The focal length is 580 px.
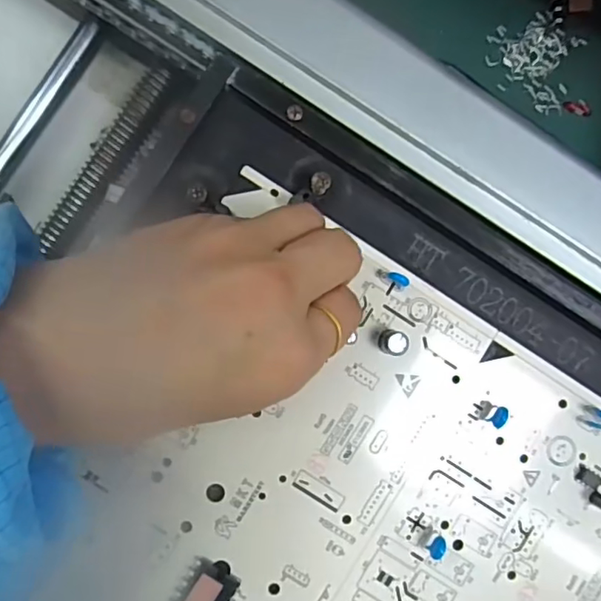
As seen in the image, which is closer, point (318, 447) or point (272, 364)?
point (272, 364)

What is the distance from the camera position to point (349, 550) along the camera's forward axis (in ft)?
0.806

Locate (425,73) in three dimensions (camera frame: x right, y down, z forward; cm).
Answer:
(5.2, -9.5, 24.4)

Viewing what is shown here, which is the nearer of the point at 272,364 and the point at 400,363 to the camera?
the point at 272,364

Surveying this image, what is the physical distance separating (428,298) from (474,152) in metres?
0.065

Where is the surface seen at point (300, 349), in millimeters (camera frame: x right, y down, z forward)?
(0, 14, 163)

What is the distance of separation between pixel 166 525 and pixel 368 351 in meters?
0.113

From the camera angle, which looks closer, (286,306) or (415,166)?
(286,306)

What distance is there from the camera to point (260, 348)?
0.523 feet

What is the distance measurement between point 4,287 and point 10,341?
1.8 centimetres

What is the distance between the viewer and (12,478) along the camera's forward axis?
0.436ft

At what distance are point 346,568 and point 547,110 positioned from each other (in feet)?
0.714

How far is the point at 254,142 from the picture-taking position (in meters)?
0.247

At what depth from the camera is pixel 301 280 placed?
0.168 m

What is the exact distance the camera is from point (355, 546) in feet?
0.806

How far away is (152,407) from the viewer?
16.6cm

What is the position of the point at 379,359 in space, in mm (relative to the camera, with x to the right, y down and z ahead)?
(34, 25, 249)

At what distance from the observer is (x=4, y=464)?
0.131 m

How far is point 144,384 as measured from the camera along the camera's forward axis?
0.162 m

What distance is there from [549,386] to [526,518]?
5.8 cm
